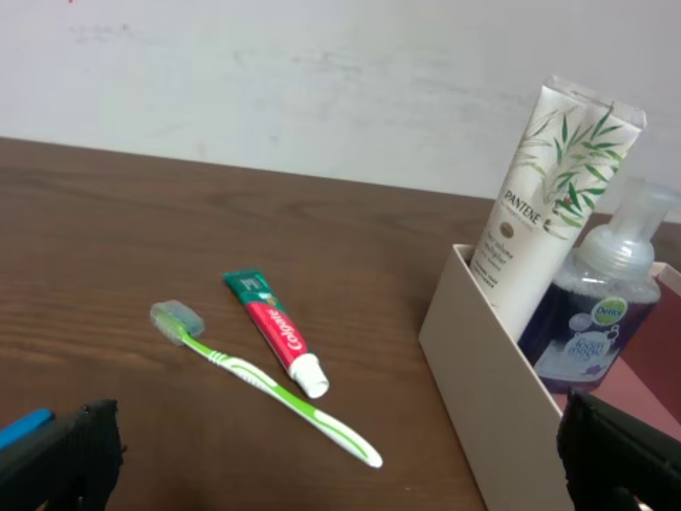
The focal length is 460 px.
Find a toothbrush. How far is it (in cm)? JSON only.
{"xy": [178, 321], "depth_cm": 32.6}
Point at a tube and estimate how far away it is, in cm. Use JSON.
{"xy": [585, 128], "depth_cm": 23.8}
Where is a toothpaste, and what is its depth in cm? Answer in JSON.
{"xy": [247, 283], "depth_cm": 37.7}
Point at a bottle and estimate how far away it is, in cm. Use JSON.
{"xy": [603, 293], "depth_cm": 29.7}
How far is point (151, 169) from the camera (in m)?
0.55
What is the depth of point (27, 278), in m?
0.35
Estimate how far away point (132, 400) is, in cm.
28.0
